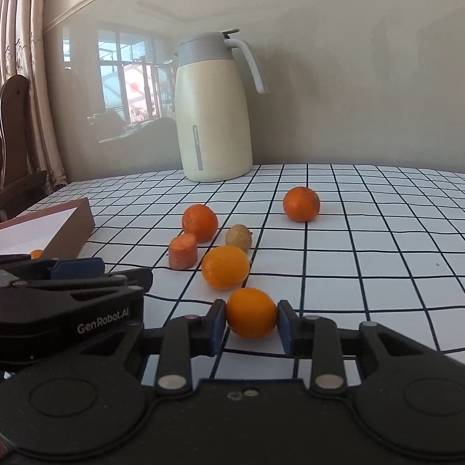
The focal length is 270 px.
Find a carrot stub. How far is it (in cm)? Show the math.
Position in the image: (183, 250)
Opposite edges: (183, 234), (183, 269)
Apparent span = 269 - 234 = 35 px
True span ~ 3.2 cm
Distance from the camera = focal length * true span / apparent span = 270 * 3.2 / 35 = 24.7 cm
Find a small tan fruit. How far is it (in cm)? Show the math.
Position in the image: (239, 236)
Opposite edges: (227, 231), (252, 242)
Apparent span = sqrt((252 - 227)**2 + (242 - 231)**2) = 27 px
True span ~ 2.4 cm
Distance from the camera = focal length * true span / apparent span = 270 * 2.4 / 27 = 24.0 cm
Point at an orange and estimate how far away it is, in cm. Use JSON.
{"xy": [251, 312], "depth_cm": 13.1}
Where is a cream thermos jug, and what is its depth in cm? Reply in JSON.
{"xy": [211, 112], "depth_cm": 39.2}
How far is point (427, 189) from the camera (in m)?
0.357
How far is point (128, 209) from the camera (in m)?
0.387
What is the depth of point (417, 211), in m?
0.295
